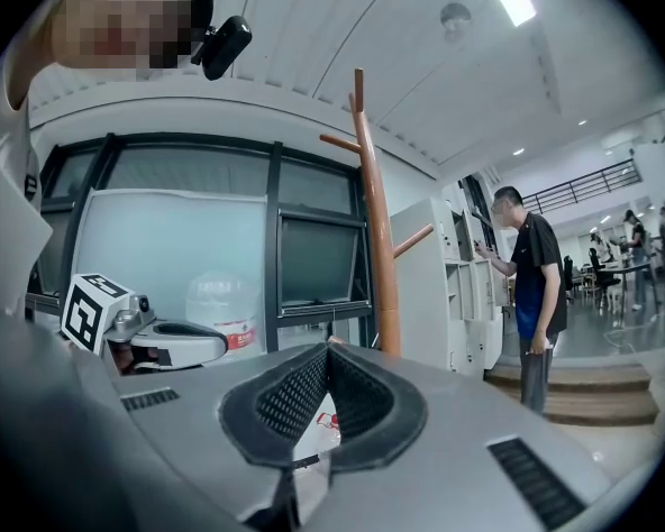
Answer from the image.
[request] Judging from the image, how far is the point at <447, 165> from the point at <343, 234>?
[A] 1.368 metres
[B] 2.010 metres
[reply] B
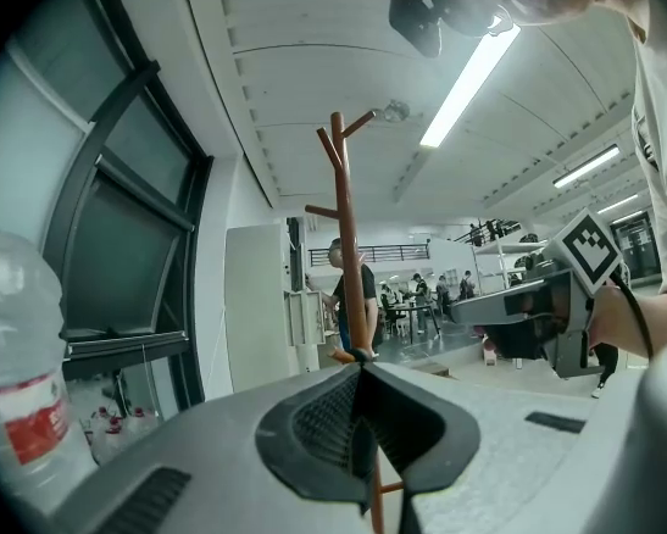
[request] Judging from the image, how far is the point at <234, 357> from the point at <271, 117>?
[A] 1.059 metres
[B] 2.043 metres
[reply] B
